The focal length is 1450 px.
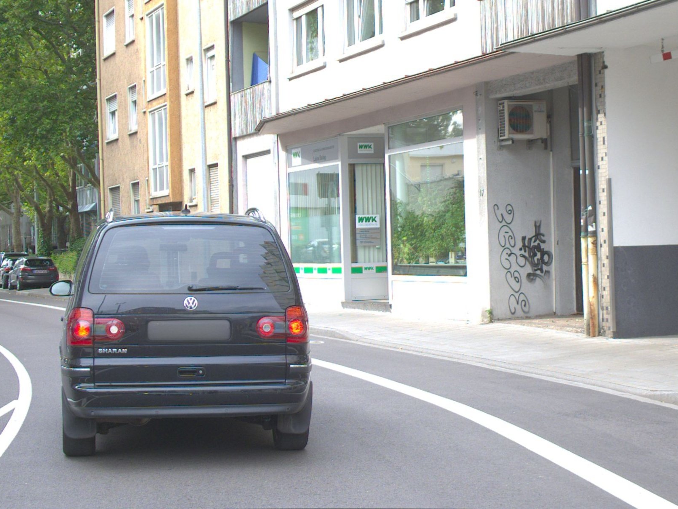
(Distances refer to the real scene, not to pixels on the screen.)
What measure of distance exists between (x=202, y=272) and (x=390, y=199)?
21.5m

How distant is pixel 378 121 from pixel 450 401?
1367cm

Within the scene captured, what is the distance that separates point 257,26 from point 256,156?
3.13 metres

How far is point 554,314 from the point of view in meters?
22.7

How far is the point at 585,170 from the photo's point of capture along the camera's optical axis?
22.8 m

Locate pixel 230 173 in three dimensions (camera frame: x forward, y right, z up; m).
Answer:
(36.95, -2.77, 2.04)

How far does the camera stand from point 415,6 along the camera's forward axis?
25577mm

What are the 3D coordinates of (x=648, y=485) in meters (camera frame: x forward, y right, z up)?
(9.25, 1.97, -1.46)

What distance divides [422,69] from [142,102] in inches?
857

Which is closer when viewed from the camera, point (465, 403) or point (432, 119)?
point (465, 403)

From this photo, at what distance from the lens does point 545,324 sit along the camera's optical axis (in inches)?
879

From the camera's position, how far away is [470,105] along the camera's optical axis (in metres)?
23.4

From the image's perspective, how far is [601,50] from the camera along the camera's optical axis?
18.7m

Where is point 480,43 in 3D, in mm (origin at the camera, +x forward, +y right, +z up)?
(23101, 2247, 3338)

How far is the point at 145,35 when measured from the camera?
45535 mm

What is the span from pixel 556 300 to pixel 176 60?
66.9 ft

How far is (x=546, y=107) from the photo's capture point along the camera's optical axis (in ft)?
73.0

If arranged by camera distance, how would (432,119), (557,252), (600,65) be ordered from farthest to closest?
(432,119), (557,252), (600,65)

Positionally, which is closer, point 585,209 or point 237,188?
point 585,209

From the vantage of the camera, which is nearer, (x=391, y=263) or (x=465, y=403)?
(x=465, y=403)

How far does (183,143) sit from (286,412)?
30.8 meters

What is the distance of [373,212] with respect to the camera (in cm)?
2865

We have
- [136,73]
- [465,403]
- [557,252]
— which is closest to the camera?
[465,403]
